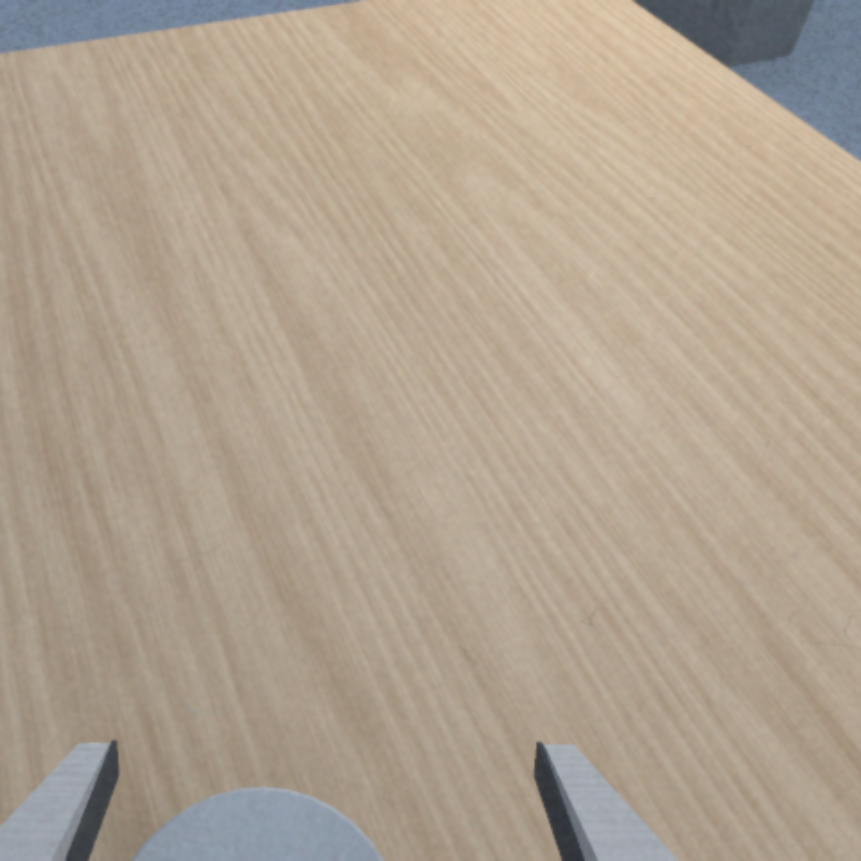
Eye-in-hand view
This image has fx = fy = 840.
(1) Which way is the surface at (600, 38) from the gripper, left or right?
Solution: right
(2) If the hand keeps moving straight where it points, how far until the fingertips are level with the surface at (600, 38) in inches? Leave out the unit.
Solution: 12.6
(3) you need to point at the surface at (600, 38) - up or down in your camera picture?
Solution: up
